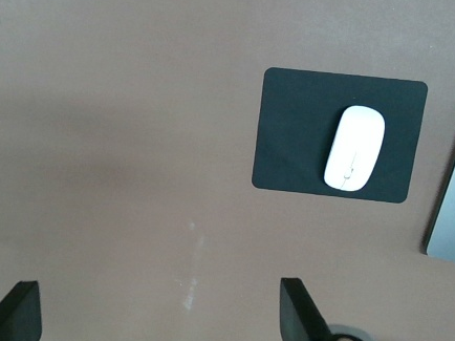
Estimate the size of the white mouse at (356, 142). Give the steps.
Physical span ≈ 11.2 cm
Opposite edges: (342, 190), (368, 107)
Apparent span = √((368 − 342)² + (190 − 107)²) = 87 px
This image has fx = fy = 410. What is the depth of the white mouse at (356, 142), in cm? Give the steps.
Depth = focal length × physical span ÷ apparent span = 410 × 11.2 ÷ 87 = 52.8 cm
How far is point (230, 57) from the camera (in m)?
0.53
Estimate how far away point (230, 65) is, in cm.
52.7
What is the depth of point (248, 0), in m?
0.51
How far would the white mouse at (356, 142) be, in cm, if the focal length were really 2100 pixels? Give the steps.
Depth = focal length × physical span ÷ apparent span = 2100 × 11.2 ÷ 87 = 270.3 cm
